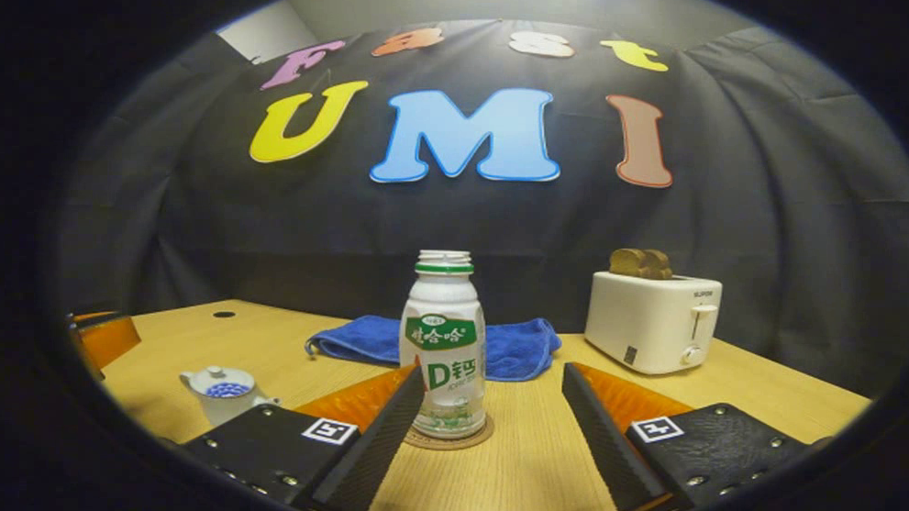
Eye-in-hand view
<question>Reply with right or left: which side of the white toaster is the round coaster at pixel column 419, row 440 on in the image? Answer in JSON.</question>
<answer>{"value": "left"}</answer>
<question>Which is it for the round coaster at pixel column 419, row 440 to reach the white toaster: farther from the camera, or closer to it? Answer in JSON.</question>
<answer>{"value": "farther"}</answer>
<question>Estimate the width of the white plastic bottle: is it above 10 cm? Answer in JSON.</question>
<answer>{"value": false}</answer>
<question>To get to the white plastic bottle in this view, which way must the white toaster slide, left or right? Answer in JSON.</question>
<answer>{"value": "left"}</answer>
